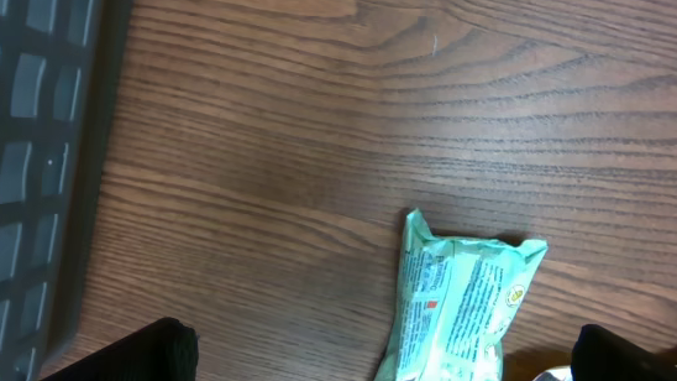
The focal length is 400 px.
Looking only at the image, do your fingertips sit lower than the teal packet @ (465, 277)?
yes
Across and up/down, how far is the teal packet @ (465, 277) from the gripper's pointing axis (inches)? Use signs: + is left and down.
[-1.8, 2.2]
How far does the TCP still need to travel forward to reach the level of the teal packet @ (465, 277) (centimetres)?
10.0
